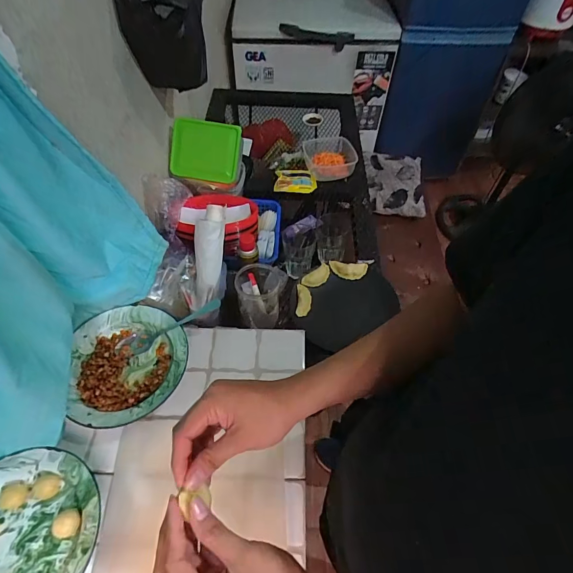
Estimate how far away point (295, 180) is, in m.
1.157
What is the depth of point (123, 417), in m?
0.608
